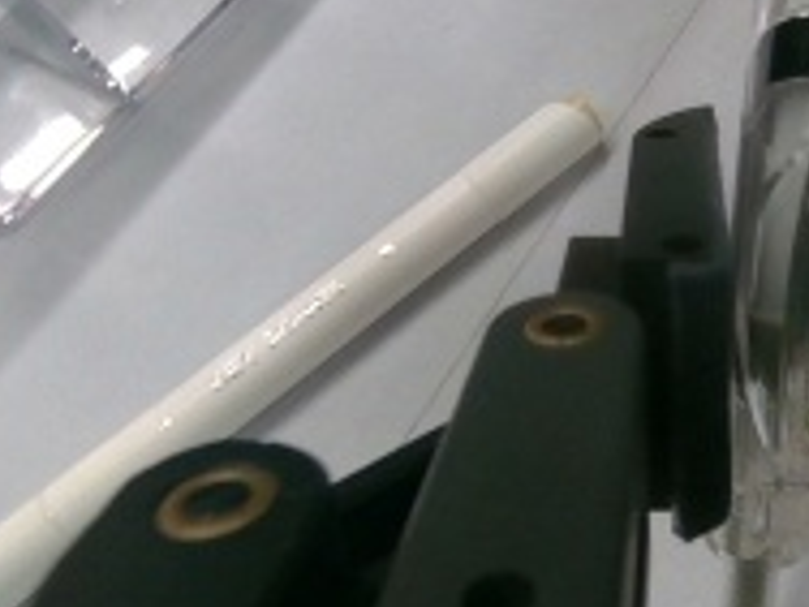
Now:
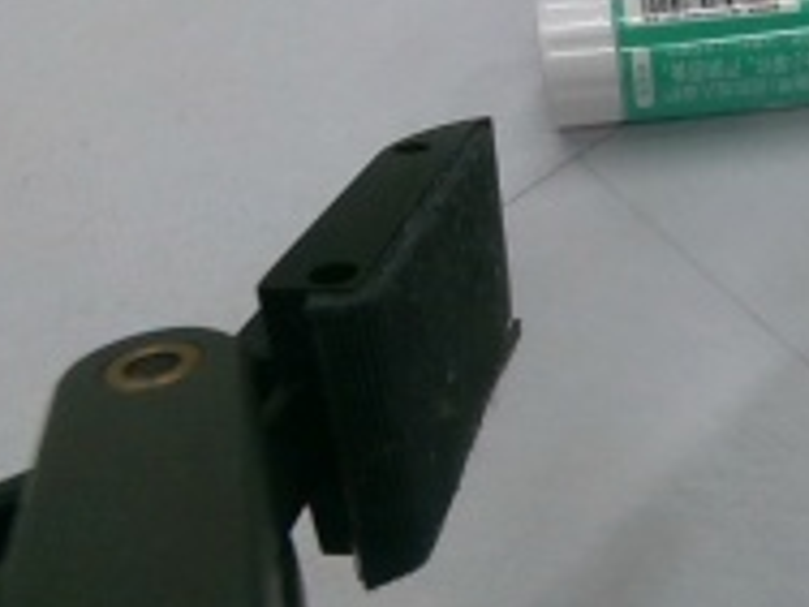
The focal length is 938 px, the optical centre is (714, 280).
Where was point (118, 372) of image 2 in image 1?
on the gripper
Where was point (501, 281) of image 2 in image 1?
out of view
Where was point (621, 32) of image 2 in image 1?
out of view
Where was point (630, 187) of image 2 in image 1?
out of view
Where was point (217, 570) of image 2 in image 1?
on the gripper
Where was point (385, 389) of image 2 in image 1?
on the gripper
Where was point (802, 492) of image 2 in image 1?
out of view
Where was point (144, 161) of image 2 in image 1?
out of view
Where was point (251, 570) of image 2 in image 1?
on the gripper
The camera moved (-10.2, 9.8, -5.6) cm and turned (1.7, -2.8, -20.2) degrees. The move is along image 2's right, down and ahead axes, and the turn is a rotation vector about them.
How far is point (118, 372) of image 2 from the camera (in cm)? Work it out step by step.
Match in image 1: it moves with the camera, so can't triangulate
Estimated depth ≈ 7.5 cm
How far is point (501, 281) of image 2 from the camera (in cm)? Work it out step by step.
Match in image 1: out of view, so can't triangulate
Estimated depth ≈ 11.4 cm
